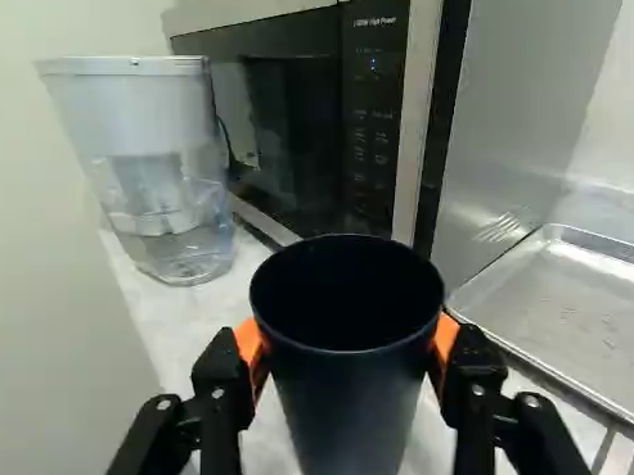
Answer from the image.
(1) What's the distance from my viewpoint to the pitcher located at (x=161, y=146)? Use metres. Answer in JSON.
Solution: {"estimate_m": 0.344}
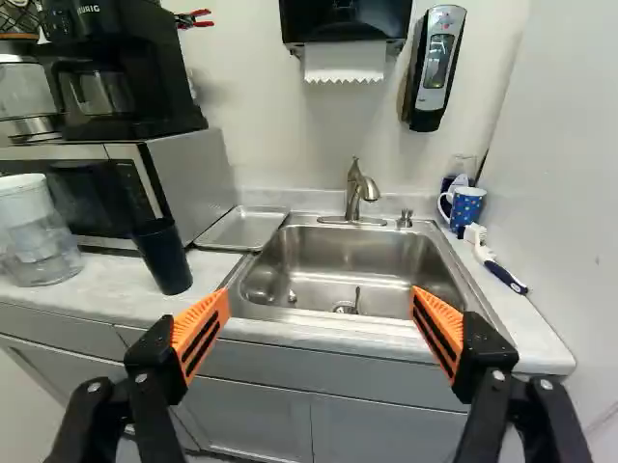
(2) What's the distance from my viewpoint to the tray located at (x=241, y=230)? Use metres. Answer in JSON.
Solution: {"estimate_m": 0.810}
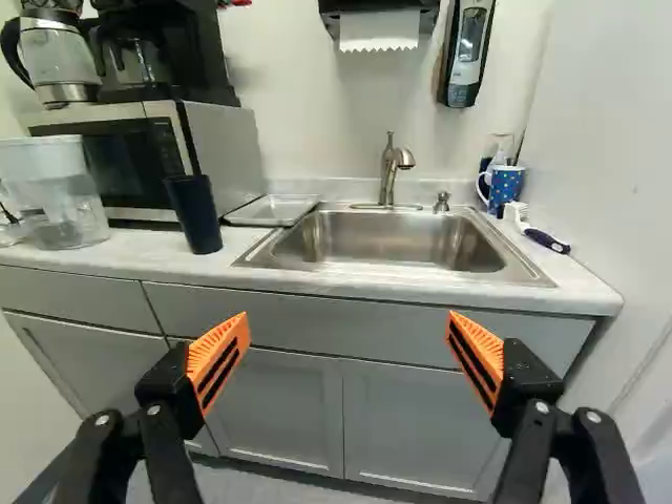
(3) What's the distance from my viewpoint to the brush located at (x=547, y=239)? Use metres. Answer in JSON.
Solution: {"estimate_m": 0.584}
